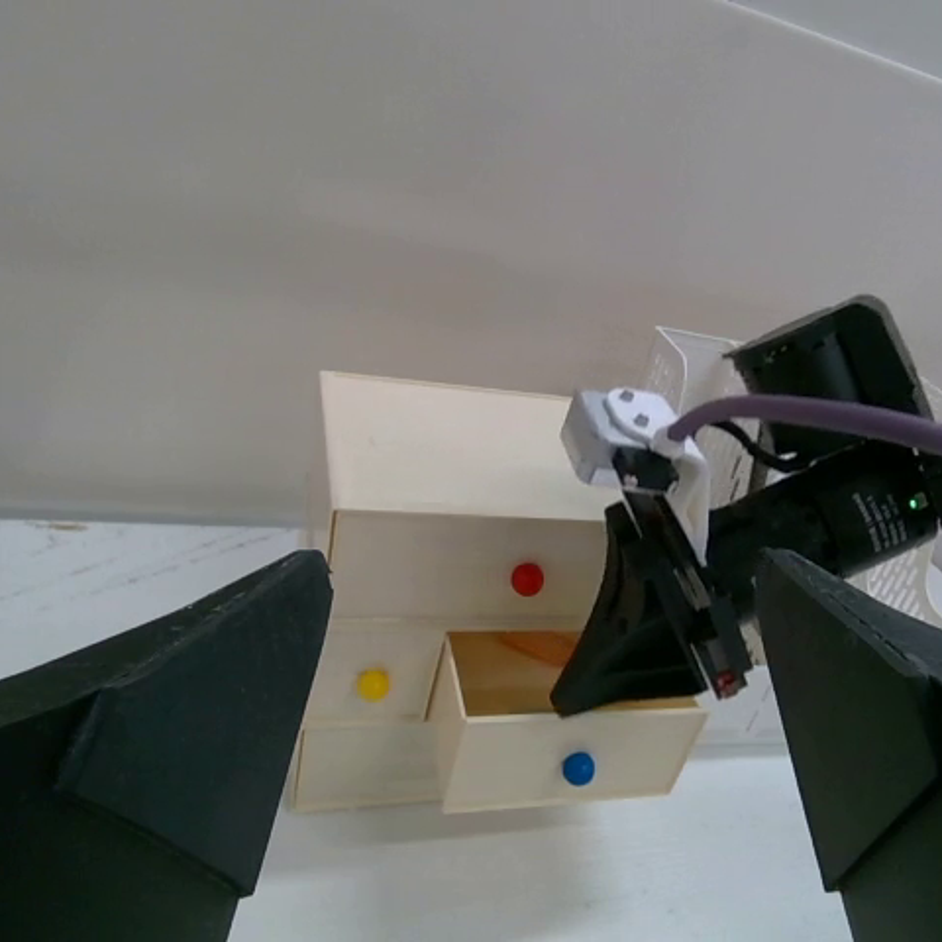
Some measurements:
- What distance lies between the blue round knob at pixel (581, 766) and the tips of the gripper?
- Approx. 12.7 in.
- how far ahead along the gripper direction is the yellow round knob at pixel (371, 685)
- Approx. 4.3 in.
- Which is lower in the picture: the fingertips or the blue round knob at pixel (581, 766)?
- The blue round knob at pixel (581, 766).
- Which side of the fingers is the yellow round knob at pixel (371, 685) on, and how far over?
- 4.2 in to the left.
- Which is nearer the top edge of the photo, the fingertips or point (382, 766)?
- The fingertips.
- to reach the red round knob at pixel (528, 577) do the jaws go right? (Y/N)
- N.
